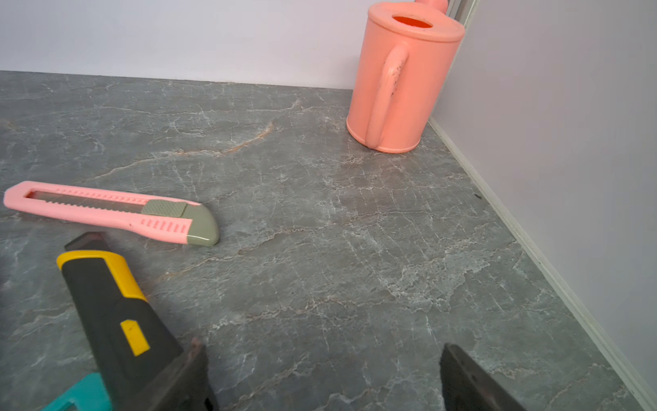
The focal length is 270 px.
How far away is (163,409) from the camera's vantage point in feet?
0.231

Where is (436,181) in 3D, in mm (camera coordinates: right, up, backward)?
(112, 23, -288)

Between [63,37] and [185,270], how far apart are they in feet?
1.147

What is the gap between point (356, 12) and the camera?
35.8cm

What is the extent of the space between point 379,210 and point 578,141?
0.188 meters

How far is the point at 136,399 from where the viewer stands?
2.64 inches

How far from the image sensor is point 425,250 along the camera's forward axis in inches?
8.79

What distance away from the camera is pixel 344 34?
372 mm

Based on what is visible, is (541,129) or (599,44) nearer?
(599,44)

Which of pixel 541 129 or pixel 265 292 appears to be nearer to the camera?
pixel 265 292

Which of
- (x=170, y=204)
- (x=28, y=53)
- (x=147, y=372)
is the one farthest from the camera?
(x=28, y=53)

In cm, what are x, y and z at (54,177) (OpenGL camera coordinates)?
(-23.3, 2.2, -22.2)

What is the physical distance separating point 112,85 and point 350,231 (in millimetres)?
348

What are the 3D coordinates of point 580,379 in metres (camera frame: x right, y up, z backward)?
(0.156, -0.101, -0.172)

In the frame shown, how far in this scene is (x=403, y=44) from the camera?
9.70 inches

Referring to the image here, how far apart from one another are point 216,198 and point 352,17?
289mm

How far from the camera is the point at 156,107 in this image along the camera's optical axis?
0.312 metres

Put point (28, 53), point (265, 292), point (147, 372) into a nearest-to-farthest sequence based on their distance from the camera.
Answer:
point (147, 372), point (265, 292), point (28, 53)

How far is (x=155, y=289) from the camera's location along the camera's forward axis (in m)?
0.171

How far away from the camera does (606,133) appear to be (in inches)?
9.28

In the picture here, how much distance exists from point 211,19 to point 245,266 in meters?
0.307

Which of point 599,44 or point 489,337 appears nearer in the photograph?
point 489,337

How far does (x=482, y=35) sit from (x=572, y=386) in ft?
1.112
